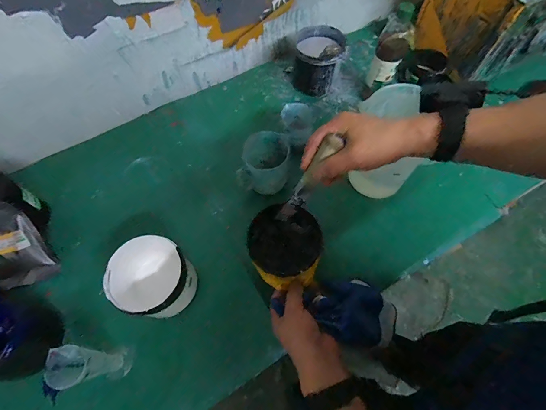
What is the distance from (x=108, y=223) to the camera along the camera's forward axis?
62.7 centimetres

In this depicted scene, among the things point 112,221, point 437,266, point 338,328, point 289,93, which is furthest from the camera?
point 289,93

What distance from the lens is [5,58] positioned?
573mm

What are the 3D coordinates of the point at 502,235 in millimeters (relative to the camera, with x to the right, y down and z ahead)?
(382, 51, 488)

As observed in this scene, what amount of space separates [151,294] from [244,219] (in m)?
0.233

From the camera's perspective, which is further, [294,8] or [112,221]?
[294,8]

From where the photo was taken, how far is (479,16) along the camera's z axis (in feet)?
2.218

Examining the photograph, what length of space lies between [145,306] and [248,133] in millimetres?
454

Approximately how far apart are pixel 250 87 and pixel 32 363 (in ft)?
2.386

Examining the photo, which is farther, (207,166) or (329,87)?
(329,87)

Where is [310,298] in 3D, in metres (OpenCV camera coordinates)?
(0.060, 0.150, 0.470)

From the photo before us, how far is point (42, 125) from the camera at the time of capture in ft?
2.402

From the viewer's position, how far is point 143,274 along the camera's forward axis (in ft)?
1.774

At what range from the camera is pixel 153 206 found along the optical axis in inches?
25.88

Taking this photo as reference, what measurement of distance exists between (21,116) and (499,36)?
3.684ft

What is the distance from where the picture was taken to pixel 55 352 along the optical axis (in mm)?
402

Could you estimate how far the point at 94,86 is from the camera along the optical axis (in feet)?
2.343

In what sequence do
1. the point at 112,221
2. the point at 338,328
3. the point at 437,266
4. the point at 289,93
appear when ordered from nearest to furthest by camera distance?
the point at 338,328, the point at 437,266, the point at 112,221, the point at 289,93

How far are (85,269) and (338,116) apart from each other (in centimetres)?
55.3

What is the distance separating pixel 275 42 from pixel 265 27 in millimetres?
60

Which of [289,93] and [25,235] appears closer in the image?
[25,235]

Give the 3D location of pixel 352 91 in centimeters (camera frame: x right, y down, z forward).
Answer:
(21.0, -29.8, 77.2)

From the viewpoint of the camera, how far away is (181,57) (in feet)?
2.397
